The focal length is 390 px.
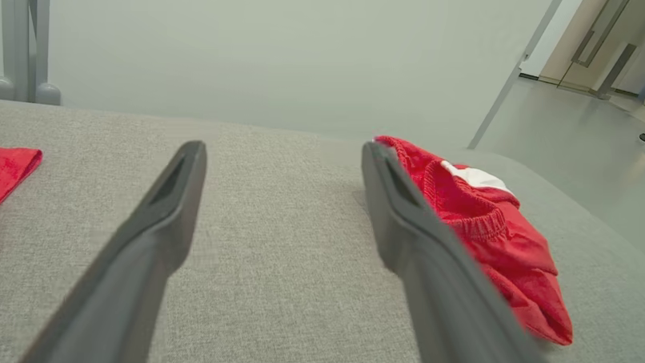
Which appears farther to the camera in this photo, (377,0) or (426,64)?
(426,64)

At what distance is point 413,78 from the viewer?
0.818 m

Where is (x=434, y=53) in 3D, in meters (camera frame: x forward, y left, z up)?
(0.798, -0.226, 0.260)

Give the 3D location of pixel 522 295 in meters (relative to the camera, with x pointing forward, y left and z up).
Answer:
(0.300, -0.137, -0.078)

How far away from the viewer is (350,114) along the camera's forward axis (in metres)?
0.819

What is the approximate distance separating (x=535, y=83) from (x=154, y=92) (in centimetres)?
381.8

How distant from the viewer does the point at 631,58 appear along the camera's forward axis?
12.341 feet

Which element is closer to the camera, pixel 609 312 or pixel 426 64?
pixel 609 312

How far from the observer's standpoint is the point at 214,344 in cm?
21.7

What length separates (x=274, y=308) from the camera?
250 millimetres

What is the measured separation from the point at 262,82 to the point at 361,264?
48.8cm

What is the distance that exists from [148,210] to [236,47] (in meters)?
0.631

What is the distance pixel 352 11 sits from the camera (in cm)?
68.5

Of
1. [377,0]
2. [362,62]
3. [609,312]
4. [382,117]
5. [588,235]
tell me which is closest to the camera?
[609,312]

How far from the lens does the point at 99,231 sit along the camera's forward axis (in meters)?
0.240

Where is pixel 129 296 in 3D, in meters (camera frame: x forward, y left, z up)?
(0.062, 0.031, -0.019)

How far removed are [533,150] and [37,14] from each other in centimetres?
240.7

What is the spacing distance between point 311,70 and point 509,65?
0.453 metres

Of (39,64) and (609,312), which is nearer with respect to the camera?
(609,312)

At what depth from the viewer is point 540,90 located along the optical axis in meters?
3.555

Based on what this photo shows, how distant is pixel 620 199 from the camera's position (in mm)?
2094

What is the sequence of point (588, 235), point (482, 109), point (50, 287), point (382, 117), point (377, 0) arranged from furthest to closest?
point (482, 109)
point (382, 117)
point (377, 0)
point (588, 235)
point (50, 287)

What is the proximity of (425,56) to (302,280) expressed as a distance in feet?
2.130
